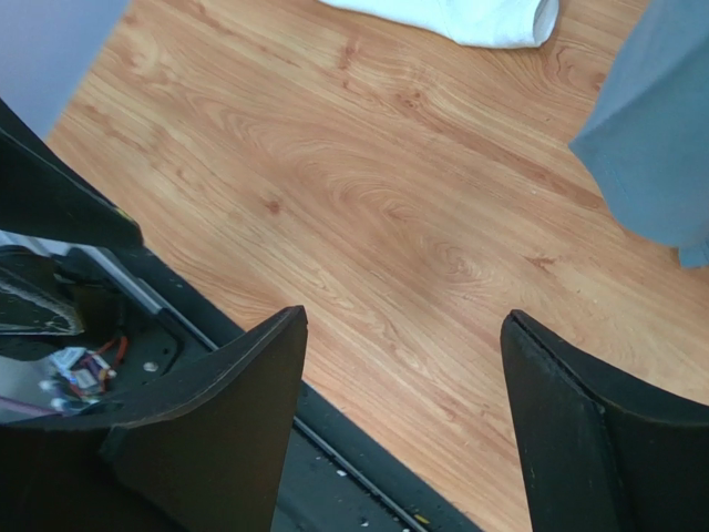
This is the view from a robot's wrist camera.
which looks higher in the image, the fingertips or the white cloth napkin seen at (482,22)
the white cloth napkin seen at (482,22)
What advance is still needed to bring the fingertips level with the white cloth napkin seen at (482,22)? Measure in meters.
0.333 meters
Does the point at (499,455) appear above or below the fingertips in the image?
below
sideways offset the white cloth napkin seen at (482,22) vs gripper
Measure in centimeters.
6.8 centimeters to the right
